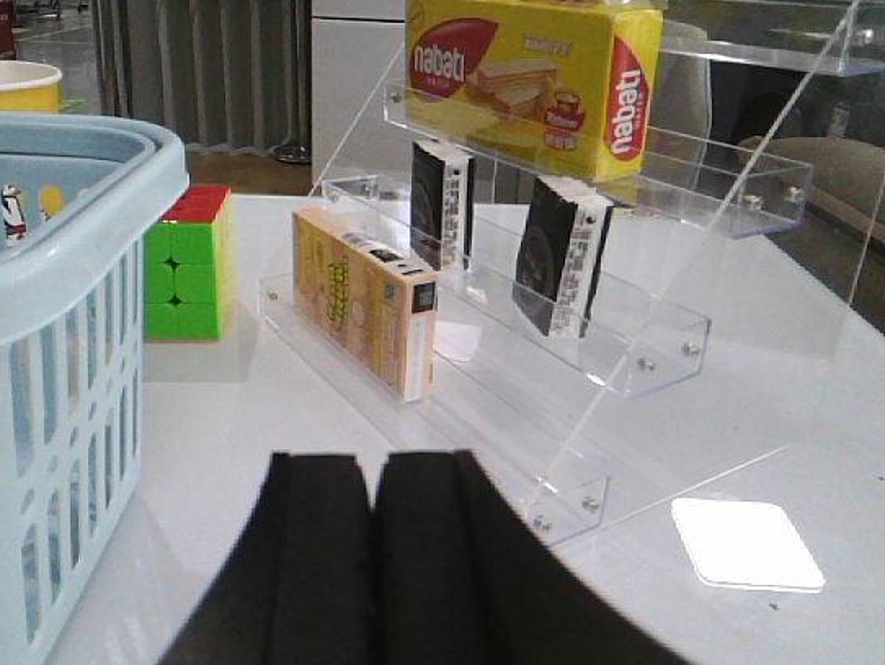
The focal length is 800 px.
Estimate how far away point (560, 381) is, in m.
0.541
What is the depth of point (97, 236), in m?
0.253
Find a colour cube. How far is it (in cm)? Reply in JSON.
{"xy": [186, 263], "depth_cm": 55.3}
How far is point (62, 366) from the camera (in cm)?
28.0
